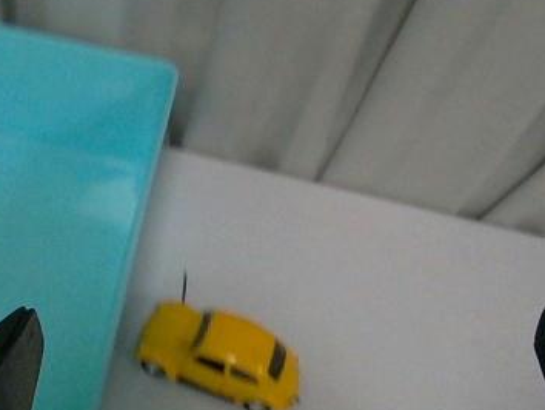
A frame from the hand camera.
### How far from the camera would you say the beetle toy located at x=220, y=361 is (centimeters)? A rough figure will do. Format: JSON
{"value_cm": 37}

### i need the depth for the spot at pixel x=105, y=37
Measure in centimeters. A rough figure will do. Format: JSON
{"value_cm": 45}

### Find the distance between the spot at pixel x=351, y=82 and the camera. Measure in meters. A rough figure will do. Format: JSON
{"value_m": 0.47}

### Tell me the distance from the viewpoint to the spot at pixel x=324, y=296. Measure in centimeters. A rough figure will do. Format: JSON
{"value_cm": 47}

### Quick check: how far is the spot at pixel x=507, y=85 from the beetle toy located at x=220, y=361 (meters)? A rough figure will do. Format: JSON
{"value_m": 0.28}

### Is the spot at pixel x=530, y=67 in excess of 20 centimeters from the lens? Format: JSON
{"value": true}

